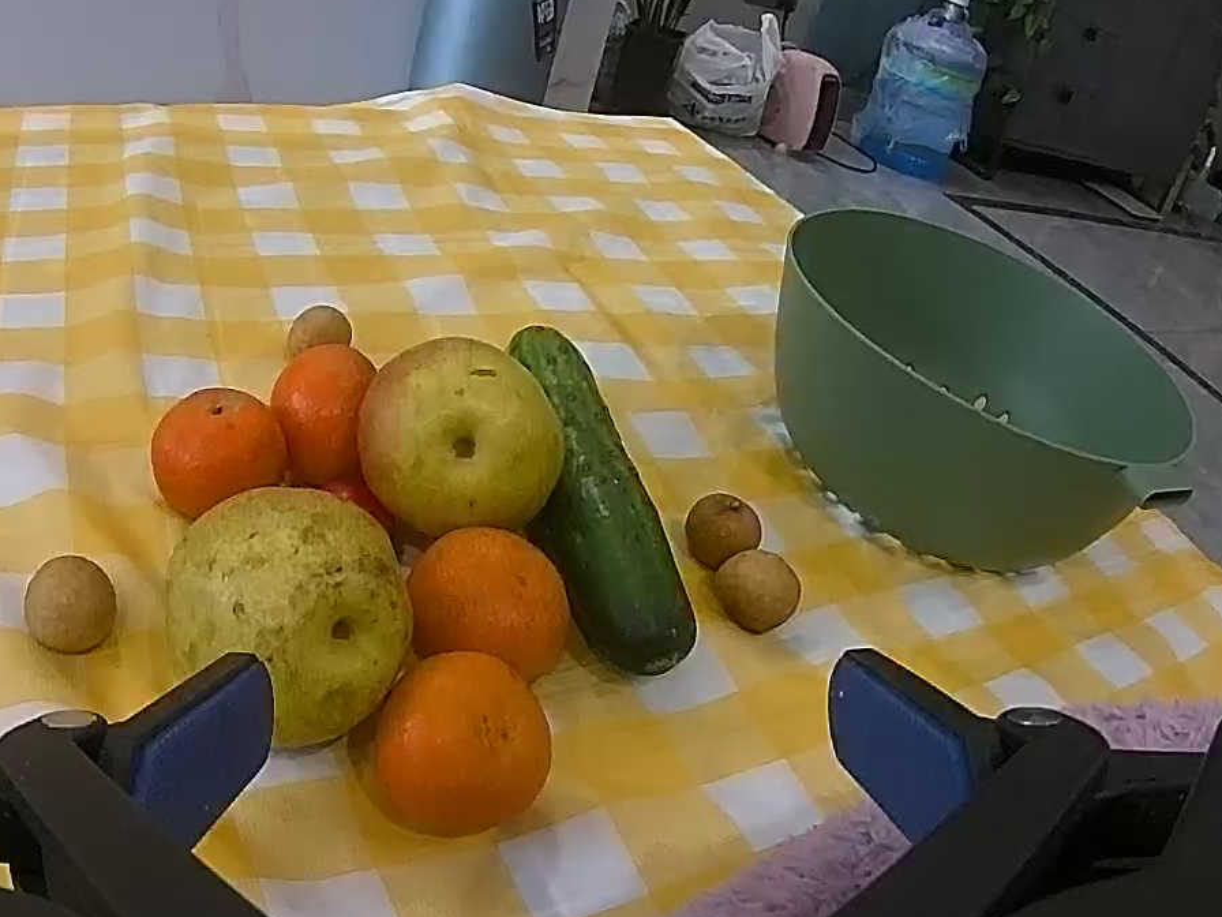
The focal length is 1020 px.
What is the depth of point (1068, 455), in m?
0.315
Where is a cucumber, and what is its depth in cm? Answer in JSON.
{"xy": [600, 532], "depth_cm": 30.1}
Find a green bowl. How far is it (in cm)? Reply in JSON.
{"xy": [949, 433], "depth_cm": 33.0}
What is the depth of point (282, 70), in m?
1.690
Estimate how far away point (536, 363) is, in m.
0.368
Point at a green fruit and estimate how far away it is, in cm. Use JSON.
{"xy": [289, 575], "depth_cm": 21.8}
